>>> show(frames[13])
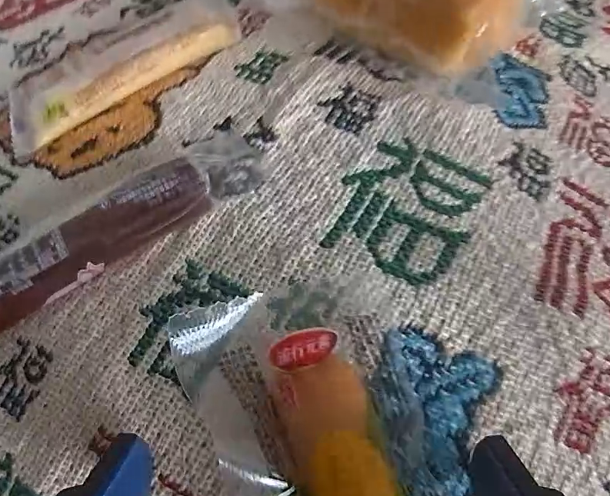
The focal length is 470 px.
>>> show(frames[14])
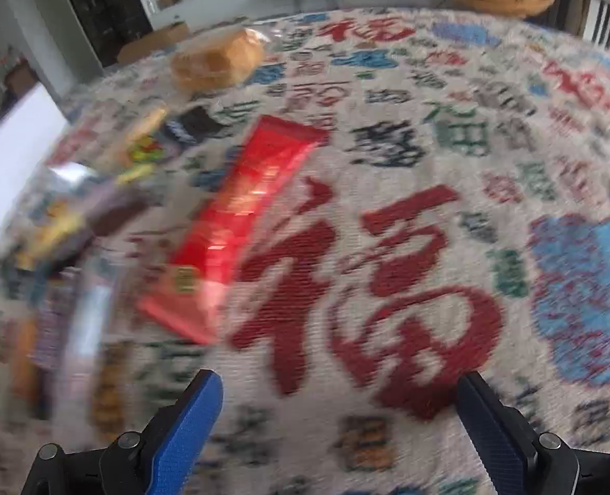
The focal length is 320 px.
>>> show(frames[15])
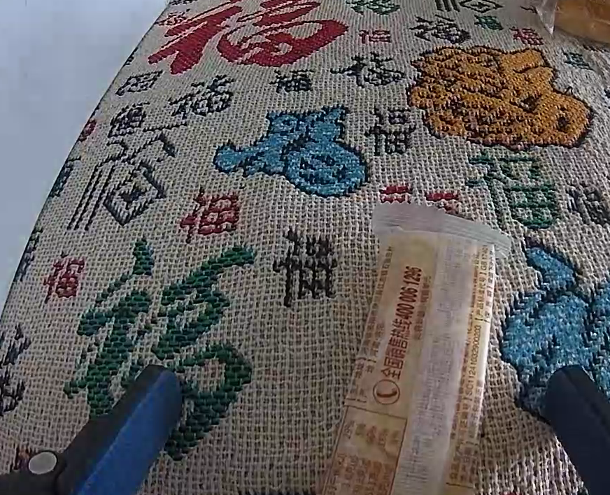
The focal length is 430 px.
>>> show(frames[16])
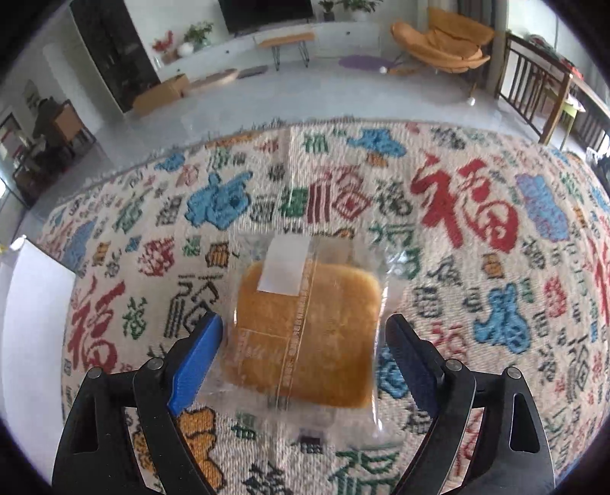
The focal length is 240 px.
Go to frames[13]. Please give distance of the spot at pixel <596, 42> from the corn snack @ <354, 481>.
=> 24.6 cm
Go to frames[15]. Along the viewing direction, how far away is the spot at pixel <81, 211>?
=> 16.1 cm
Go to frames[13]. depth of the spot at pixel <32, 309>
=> 12.7 cm
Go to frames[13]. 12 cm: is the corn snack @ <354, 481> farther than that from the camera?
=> no
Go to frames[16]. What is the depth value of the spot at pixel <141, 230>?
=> 21.2 cm
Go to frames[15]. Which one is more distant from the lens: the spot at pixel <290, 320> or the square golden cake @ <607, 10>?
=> the square golden cake @ <607, 10>
